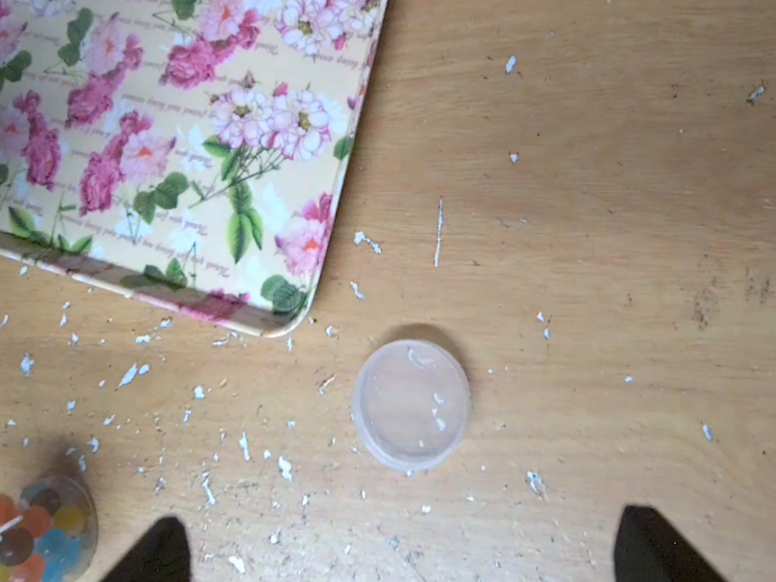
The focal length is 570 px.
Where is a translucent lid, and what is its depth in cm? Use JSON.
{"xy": [413, 381], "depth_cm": 27.3}
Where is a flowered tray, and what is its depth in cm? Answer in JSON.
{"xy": [135, 146], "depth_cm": 33.7}
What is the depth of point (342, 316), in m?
0.29
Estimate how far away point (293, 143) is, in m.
0.31
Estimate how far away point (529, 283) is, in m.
0.27
